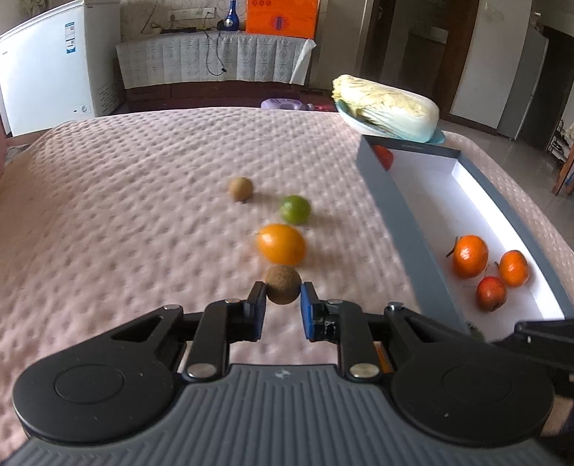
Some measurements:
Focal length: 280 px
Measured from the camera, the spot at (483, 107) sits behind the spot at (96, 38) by 43 inches.
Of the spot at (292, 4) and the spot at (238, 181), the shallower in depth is the spot at (238, 181).
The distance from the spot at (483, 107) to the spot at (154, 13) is 122 inches.
